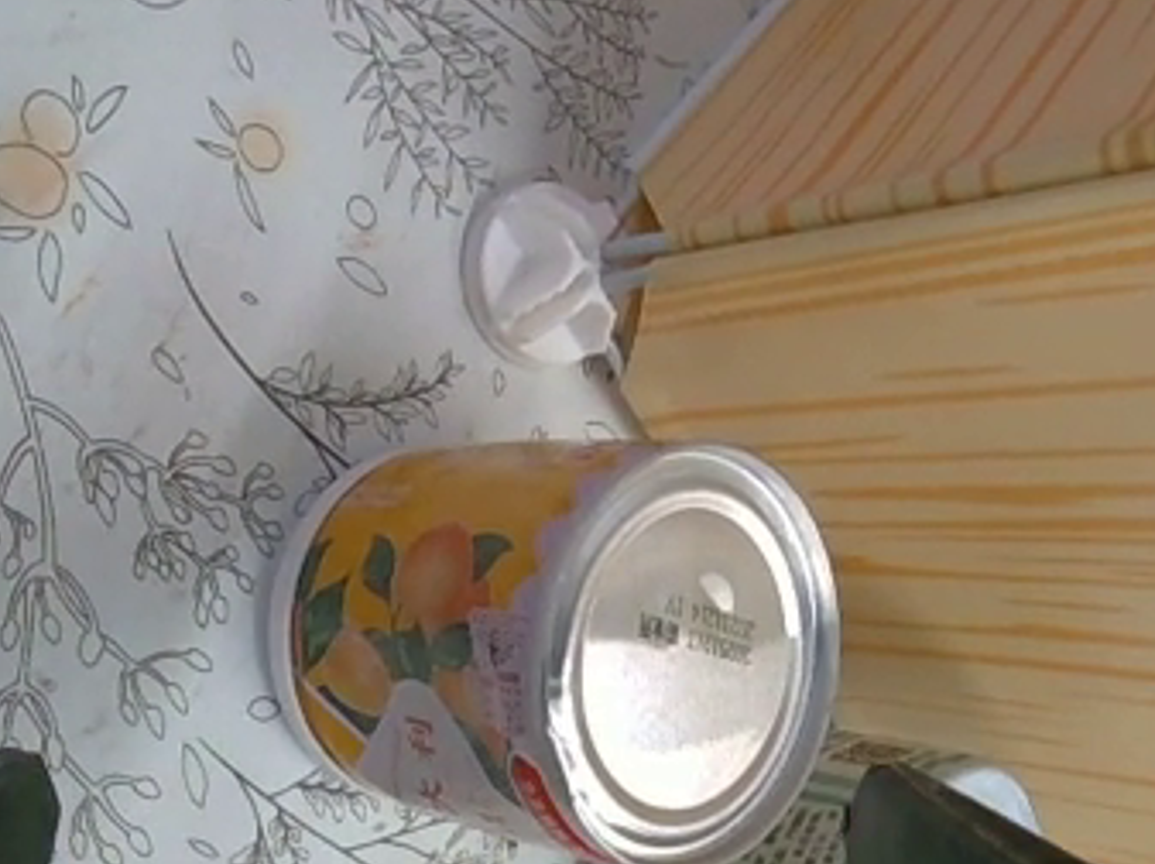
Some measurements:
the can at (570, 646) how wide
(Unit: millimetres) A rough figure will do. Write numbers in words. sixty millimetres
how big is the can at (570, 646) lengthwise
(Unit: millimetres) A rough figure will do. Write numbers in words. ninety-five millimetres
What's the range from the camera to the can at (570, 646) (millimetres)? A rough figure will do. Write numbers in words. one hundred eighty-two millimetres
